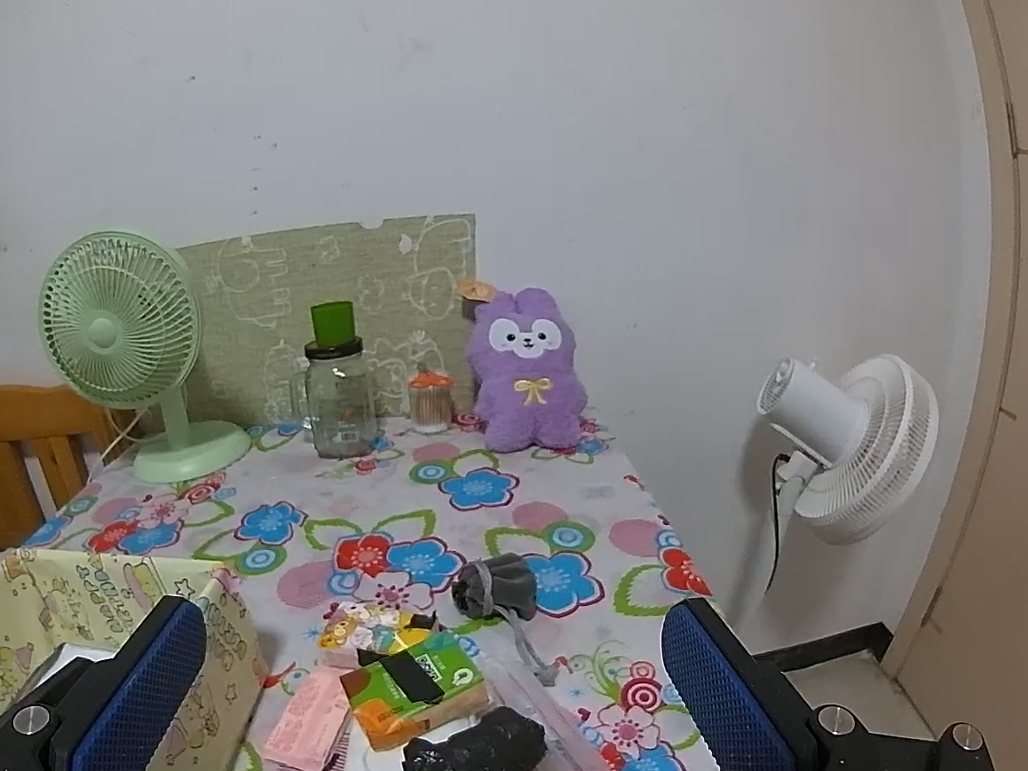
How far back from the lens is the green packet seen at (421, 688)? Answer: It's roughly 27.8 cm from the lens.
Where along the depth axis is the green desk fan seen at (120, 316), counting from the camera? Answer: The depth is 51.8 cm.
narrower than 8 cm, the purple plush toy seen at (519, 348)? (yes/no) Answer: No
